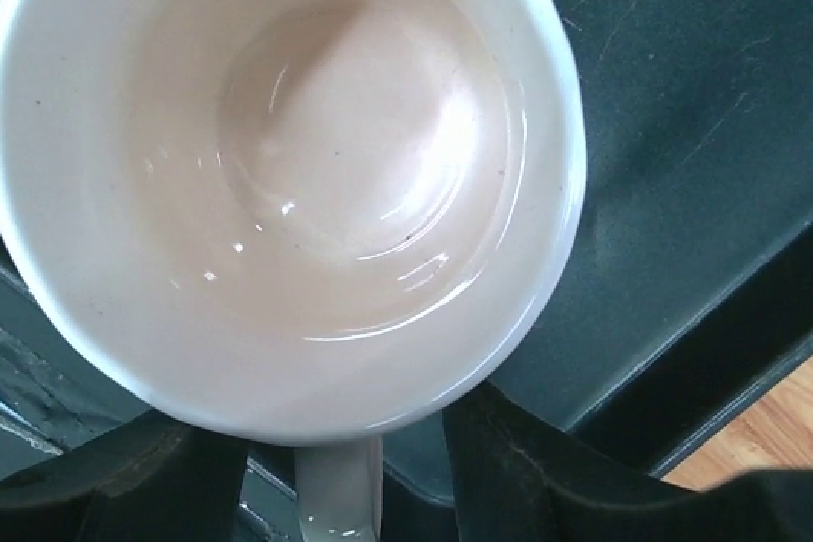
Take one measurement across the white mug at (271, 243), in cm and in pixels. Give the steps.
True size ≈ 8.5 cm
Edge pixels: (6, 243), (571, 243)
Apparent size = 571 - 6 = 565 px
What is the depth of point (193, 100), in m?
0.121
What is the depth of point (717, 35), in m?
0.153
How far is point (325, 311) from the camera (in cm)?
12.1
